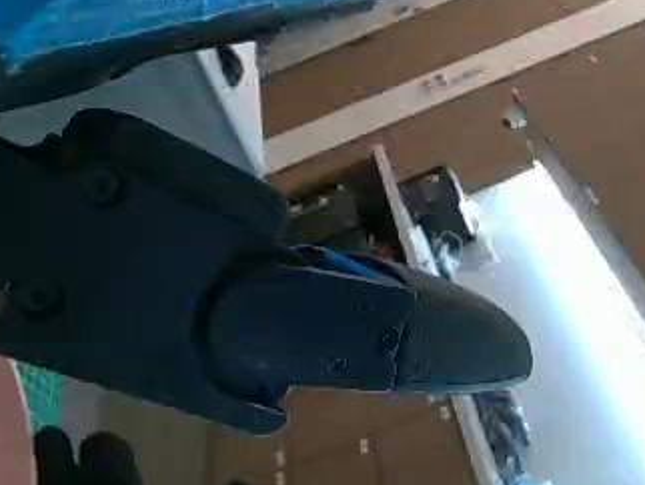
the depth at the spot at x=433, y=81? 3837 mm or so.
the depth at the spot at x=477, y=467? 2168 mm or so.
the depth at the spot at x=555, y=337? 2551 mm or so.
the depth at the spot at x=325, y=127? 3926 mm or so.
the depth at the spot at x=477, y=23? 4097 mm or so.
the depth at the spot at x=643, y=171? 2669 mm or so.
